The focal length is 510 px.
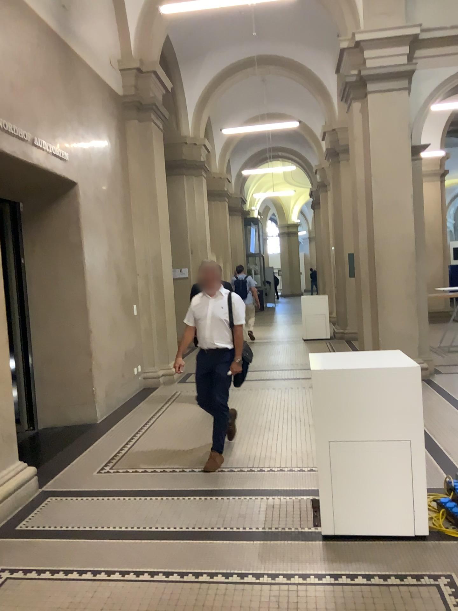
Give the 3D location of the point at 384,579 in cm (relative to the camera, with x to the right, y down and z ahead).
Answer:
(78, 141, 255)

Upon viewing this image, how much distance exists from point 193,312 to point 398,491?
2218 millimetres

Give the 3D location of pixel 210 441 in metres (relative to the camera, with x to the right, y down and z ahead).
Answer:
(-0.17, 1.31, 4.68)

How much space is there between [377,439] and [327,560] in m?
0.70

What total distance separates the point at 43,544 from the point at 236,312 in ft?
7.21

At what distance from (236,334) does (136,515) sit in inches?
64.3

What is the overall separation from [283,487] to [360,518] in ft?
2.85

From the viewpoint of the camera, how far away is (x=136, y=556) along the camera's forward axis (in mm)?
2879

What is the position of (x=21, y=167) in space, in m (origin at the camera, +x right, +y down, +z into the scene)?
(-1.84, -1.17, 4.53)

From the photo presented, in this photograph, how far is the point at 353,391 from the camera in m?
2.91

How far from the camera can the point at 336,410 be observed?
291 cm

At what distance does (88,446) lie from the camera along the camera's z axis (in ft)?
16.0

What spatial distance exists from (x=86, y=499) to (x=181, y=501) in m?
0.72

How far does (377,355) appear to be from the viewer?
3.21 metres

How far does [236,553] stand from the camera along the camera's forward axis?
285 centimetres

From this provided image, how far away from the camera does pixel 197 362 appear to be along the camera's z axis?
444cm

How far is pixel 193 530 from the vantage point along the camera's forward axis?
3.14 m

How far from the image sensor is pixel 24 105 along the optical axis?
443cm
